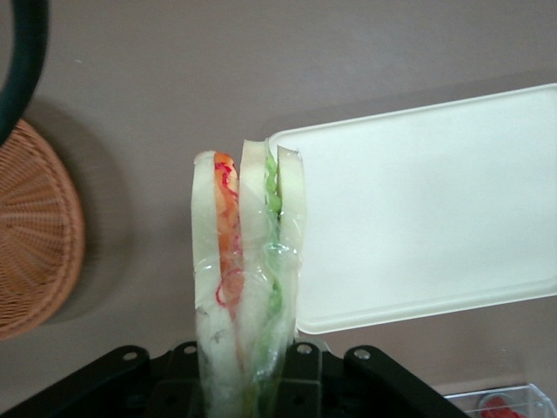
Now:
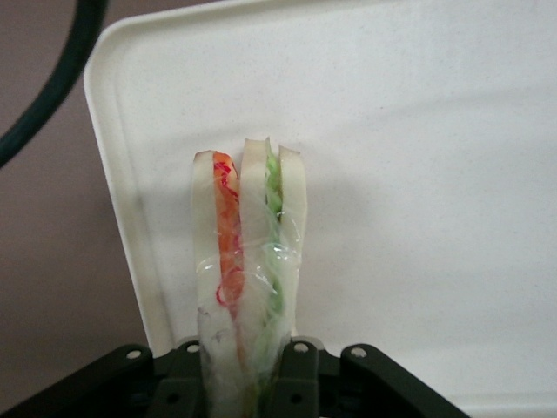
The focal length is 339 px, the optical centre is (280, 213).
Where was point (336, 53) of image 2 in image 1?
[373, 140]
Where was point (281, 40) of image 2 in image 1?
[349, 136]
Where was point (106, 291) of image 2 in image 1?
hidden
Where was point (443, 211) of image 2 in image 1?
[423, 207]
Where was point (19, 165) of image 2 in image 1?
hidden
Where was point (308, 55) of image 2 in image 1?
[361, 141]
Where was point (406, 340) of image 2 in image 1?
[410, 271]
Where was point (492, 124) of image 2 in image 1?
[441, 168]
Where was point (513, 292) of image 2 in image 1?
[457, 242]
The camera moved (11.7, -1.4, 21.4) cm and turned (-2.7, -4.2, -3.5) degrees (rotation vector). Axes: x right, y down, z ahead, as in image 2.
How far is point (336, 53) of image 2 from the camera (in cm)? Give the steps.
Match in image 1: (373, 140)
Lens distortion: small
Corrected for the turn = (373, 140) rotated by (2.7, 4.2, 3.5) degrees = (407, 128)
Parallax in y = 128 - 53 = 75 px
Pixels from centre = 128 - 213 = -85 px
Depth = (focal length * move down - pixels from centre * move ahead) / parallax = (339 * (-1.4) - (-85) * 21.4) / 75 = (-474.6 - (-1819)) / 75 = 1344.4 / 75 = 17.9 cm
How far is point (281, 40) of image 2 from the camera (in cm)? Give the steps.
Match in image 1: (349, 136)
Lens distortion: small
Corrected for the turn = (349, 136) rotated by (2.7, 4.2, 3.5) degrees = (382, 123)
Parallax in x = 382 - 281 = 101 px
Pixels from centre = 382 - 280 = 102 px
Depth = (focal length * move right - pixels from centre * move ahead) / parallax = (339 * 11.7 - 102 * 21.4) / 101 = (3966.3 - 2182.8) / 101 = 1783.5 / 101 = 17.7 cm
